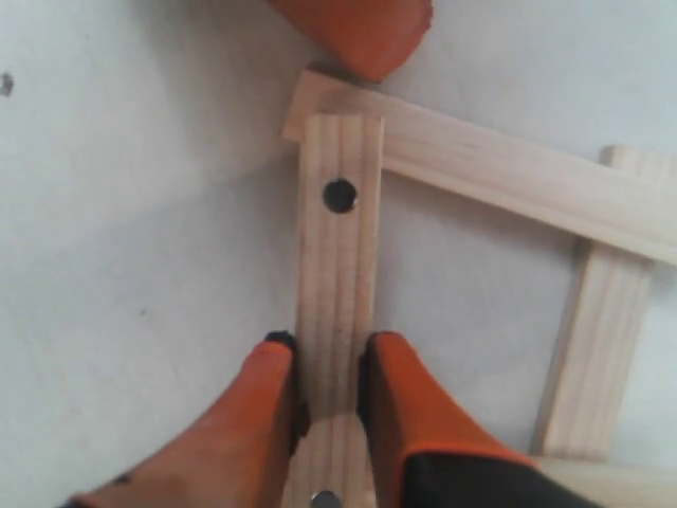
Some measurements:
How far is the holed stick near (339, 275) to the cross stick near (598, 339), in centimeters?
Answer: That's roughly 8.5 centimeters.
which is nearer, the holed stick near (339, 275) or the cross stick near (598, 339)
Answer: The holed stick is closer.
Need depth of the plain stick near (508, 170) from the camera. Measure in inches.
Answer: Estimated at 5.3 inches.
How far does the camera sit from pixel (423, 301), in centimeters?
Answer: Somewhere near 14.2 centimeters.
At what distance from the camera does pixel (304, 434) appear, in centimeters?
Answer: 7.6 centimeters, roughly.
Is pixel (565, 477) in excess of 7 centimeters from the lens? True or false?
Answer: true
